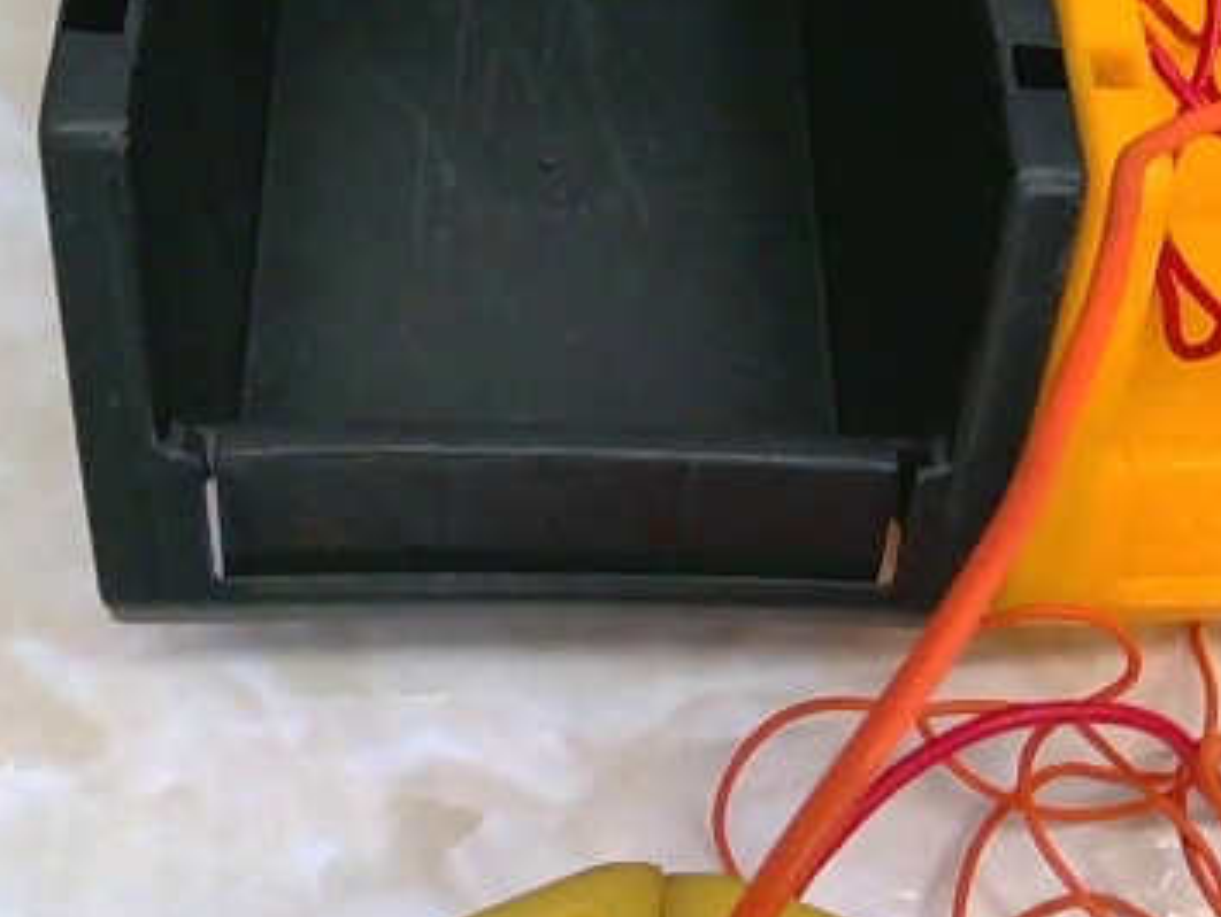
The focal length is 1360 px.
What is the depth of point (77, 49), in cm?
14.9
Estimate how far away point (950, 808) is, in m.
0.210
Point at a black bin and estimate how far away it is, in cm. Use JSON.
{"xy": [563, 160], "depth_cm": 24.3}
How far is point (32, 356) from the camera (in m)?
0.218
